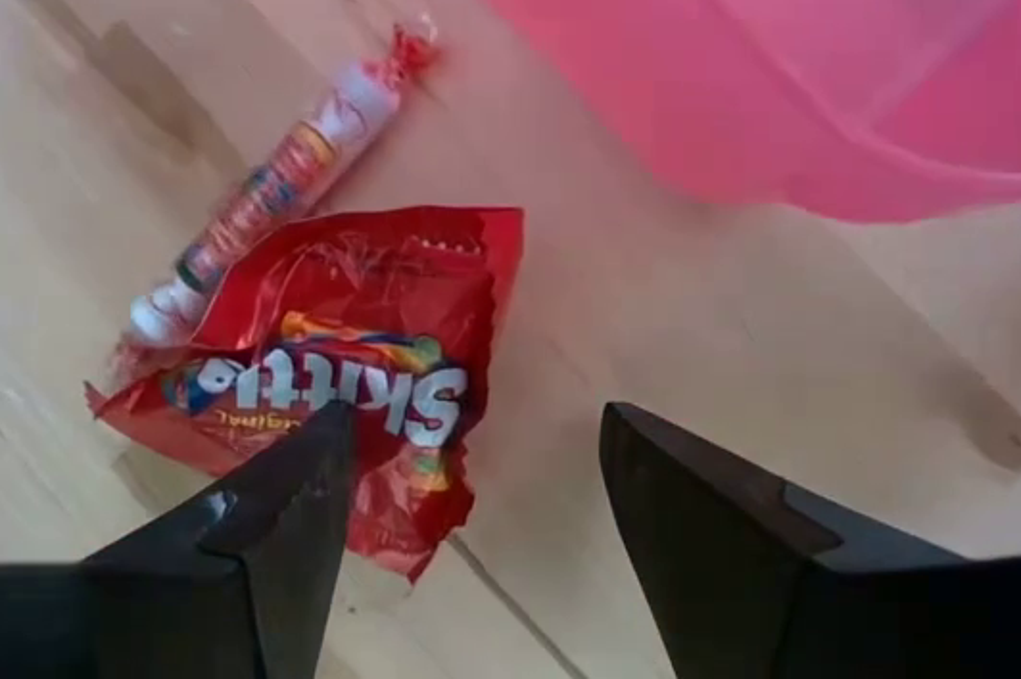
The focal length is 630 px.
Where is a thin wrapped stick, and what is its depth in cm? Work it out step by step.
Location: (275, 171)
Endpoints: (115, 376), (431, 25)
Span in the image = sqrt((431 - 115)^2 + (376 - 25)^2) = 472 px
Actual span: about 9.1 cm
Distance = focal length * actual span / span in the image = 630 * 9.1 / 472 = 12.1 cm
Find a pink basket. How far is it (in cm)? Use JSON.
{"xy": [822, 85], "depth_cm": 10.7}
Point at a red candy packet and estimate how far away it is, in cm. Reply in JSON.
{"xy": [344, 380], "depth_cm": 10.4}
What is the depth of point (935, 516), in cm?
10.6
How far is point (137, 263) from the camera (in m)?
0.129
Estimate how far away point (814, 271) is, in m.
0.108
